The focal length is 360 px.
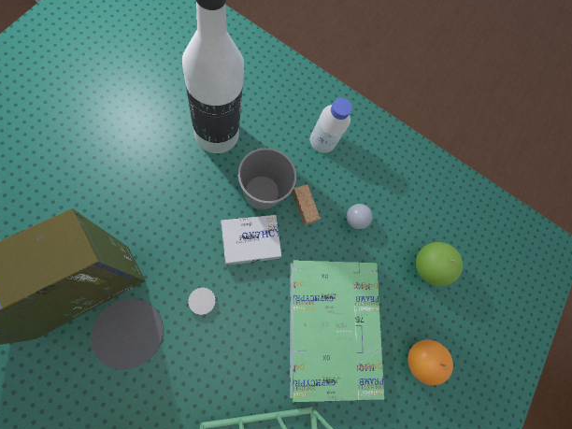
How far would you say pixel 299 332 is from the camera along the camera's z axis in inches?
21.31

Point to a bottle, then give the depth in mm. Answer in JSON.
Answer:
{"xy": [331, 125], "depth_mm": 573}

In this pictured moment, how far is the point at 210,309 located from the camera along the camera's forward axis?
1.785ft

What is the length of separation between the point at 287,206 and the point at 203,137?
0.176 m

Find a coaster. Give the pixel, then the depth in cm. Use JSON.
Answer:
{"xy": [127, 334], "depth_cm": 52.4}

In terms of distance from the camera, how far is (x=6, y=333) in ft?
1.302

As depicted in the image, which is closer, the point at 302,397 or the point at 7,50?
the point at 302,397

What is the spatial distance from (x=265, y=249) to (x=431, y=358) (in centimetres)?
29.2

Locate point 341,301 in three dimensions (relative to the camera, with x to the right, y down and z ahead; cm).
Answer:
(8.6, 13.5, 56.3)

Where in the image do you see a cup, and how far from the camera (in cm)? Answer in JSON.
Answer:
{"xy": [266, 178], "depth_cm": 62.1}

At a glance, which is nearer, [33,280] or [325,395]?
[33,280]

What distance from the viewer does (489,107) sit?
1829 mm

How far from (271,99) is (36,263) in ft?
1.523

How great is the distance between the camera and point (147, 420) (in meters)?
0.504

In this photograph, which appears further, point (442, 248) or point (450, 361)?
point (442, 248)

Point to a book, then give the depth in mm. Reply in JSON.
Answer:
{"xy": [335, 332], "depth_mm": 550}

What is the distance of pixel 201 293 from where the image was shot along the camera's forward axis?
548 mm

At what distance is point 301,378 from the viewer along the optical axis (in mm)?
525

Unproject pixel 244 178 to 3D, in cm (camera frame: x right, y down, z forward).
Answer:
(-6.6, -5.8, 57.6)

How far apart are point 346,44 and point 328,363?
5.414 feet

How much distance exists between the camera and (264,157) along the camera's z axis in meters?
0.567
